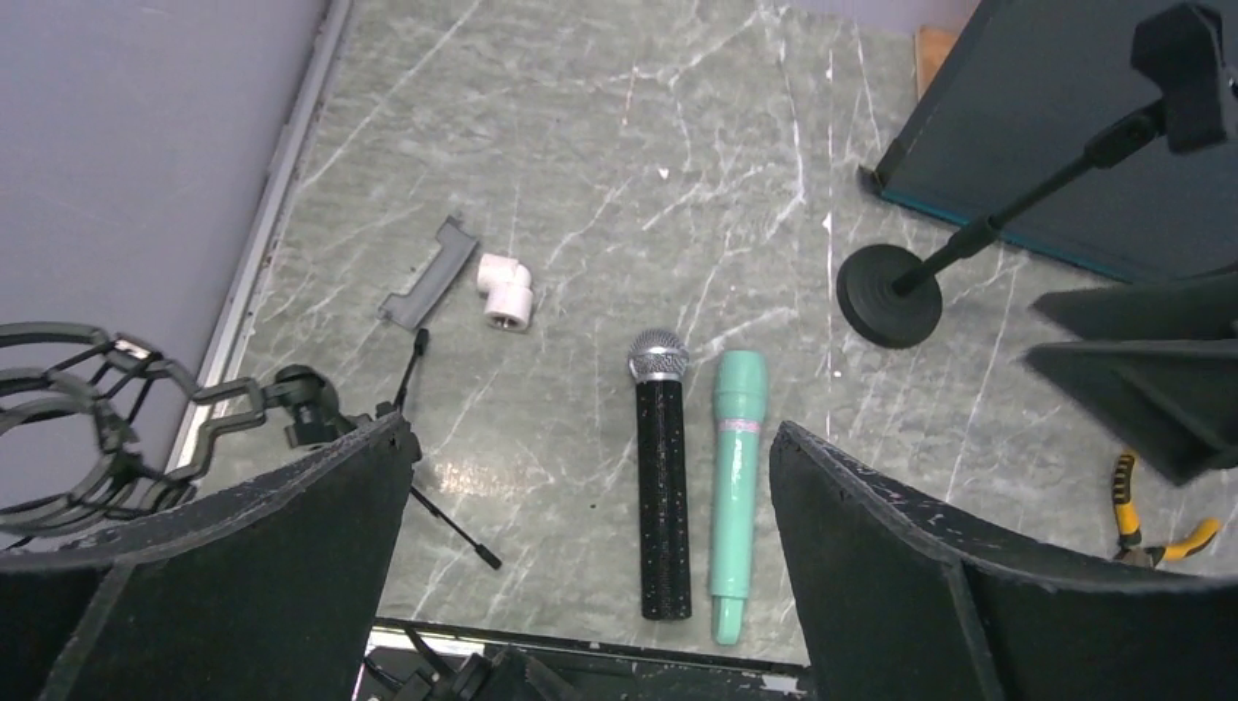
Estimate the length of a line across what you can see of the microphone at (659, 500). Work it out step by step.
True size ≈ 22.6 cm
Opposite edges: (658, 329), (660, 619)
Size in pixels = √((660 - 658)² + (619 - 329)²) = 290 px
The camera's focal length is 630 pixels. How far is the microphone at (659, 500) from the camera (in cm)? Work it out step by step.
Distance from the camera = focal length · true size / size in pixels = 630 · 22.6 / 290 = 49.1 cm
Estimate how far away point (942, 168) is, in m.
0.620
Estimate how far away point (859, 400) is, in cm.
59.1
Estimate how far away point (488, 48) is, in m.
0.634
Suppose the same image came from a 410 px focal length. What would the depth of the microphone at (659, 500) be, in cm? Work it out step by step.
Distance from the camera = focal length · true size / size in pixels = 410 · 22.6 / 290 = 32.0 cm
